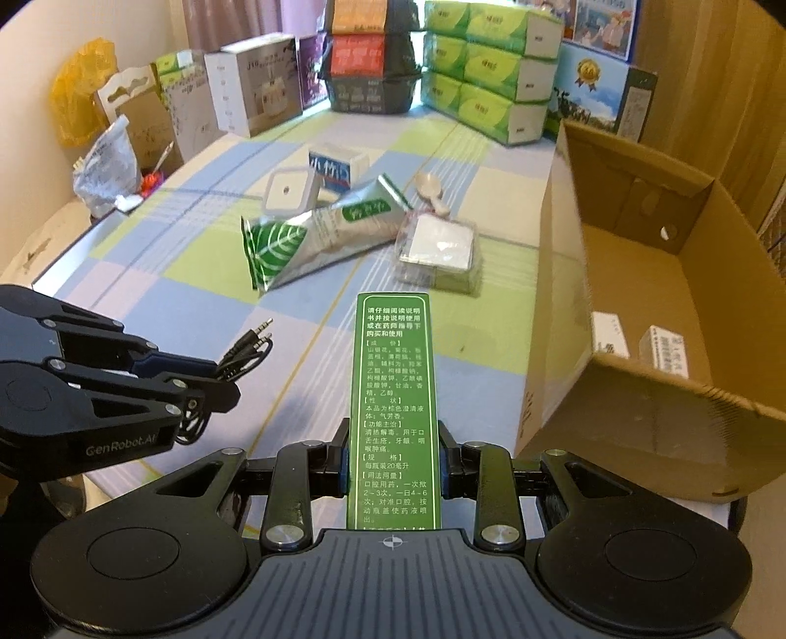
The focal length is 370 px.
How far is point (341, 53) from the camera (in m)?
0.525
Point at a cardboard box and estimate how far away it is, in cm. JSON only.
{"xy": [255, 83], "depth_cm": 50.9}
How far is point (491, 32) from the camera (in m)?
0.414
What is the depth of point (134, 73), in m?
0.950
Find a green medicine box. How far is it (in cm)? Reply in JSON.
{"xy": [394, 433], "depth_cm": 11.0}
